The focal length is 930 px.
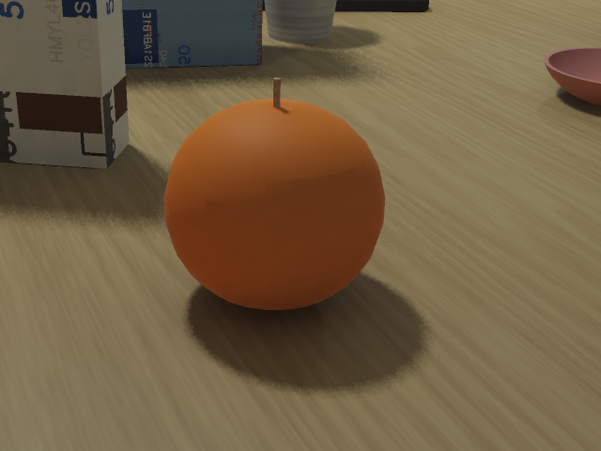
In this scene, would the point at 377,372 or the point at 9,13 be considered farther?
the point at 9,13

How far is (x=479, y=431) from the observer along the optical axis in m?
0.283

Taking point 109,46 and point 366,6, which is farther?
point 366,6

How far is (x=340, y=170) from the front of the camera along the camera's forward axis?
311 millimetres

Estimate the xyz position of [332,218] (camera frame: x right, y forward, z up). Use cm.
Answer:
(1.1, 30.8, 0.2)

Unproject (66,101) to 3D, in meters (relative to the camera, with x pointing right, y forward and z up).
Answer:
(-0.114, 0.454, 0.061)

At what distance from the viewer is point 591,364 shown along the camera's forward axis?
31.8 centimetres

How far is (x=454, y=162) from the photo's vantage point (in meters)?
0.491

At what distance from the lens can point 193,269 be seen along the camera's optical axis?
0.325 m

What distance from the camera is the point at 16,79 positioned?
452 mm

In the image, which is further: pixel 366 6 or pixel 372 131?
pixel 366 6

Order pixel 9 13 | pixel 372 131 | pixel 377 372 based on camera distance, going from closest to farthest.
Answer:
pixel 377 372
pixel 9 13
pixel 372 131

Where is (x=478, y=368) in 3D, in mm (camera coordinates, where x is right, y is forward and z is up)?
(60, 314, -48)

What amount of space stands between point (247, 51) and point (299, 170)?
1.177 feet

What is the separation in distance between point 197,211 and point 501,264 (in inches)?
5.51

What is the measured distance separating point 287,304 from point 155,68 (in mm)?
354

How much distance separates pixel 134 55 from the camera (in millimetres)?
632

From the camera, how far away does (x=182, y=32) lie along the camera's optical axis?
0.632 meters

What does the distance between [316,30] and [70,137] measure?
299mm

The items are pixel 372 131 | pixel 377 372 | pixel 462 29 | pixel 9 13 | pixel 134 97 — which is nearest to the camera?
pixel 377 372

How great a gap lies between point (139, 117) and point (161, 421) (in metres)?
0.291

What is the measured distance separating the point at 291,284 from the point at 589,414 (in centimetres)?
10.4

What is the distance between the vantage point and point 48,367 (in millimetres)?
307
